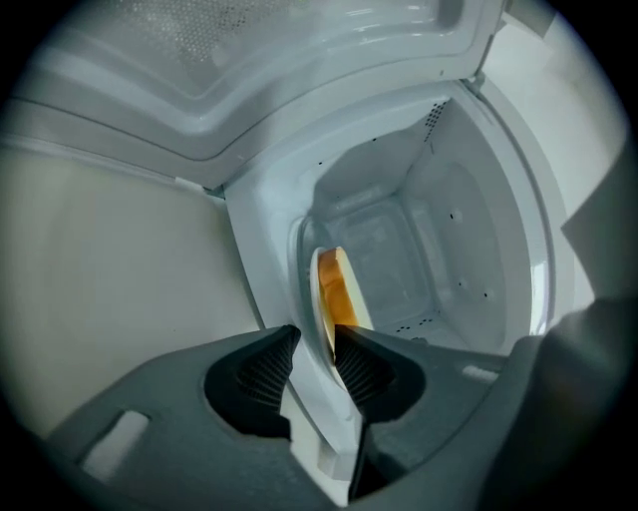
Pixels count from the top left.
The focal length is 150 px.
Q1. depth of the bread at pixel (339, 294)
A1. The camera is 120 millimetres from the bread at pixel (339, 294).

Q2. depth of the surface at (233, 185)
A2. The camera is 108 millimetres from the surface at (233, 185).

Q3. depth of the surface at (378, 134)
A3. The camera is 99 millimetres from the surface at (378, 134).

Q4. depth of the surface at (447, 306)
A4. The camera is 240 millimetres from the surface at (447, 306).

